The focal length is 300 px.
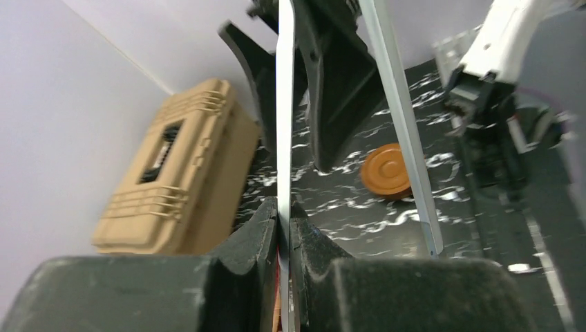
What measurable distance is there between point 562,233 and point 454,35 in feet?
1.58

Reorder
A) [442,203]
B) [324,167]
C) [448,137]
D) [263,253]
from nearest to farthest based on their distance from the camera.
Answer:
[263,253], [324,167], [442,203], [448,137]

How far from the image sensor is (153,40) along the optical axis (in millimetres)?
762

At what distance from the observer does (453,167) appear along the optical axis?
0.52 m

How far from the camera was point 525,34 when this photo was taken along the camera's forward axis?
387 millimetres

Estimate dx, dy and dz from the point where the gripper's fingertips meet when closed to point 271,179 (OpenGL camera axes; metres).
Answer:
(-0.037, -0.009, -0.598)

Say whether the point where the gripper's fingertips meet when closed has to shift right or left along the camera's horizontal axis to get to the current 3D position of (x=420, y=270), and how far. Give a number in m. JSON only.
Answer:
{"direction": "right", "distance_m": 0.017}

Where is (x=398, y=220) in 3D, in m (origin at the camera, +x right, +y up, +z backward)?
(0.194, -0.091, -0.521)

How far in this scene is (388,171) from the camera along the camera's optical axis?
55.1cm

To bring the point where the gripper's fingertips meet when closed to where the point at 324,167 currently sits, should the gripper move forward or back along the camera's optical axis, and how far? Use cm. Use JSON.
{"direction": "forward", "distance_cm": 6.4}

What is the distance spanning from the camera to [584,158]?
16.76 inches

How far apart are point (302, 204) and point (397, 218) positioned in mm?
207

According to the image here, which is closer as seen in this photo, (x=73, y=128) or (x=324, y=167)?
(x=324, y=167)

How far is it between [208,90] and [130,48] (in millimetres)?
282

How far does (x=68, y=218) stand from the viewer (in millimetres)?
639

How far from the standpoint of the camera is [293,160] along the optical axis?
742 millimetres

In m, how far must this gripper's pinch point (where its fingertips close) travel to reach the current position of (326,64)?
0.10

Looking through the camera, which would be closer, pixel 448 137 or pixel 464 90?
pixel 464 90

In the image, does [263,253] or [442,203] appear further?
[442,203]

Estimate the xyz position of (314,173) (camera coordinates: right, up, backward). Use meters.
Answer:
(0.062, -0.011, -0.682)

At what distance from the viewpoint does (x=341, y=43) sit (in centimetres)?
18.9

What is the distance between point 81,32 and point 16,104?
244 millimetres

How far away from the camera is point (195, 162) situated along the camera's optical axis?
621 millimetres

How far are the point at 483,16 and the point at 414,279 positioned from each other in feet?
2.62

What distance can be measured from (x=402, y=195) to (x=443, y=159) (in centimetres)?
10.2

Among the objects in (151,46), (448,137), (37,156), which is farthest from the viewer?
(151,46)

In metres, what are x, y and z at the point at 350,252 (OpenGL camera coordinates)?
(0.112, -0.151, -0.538)
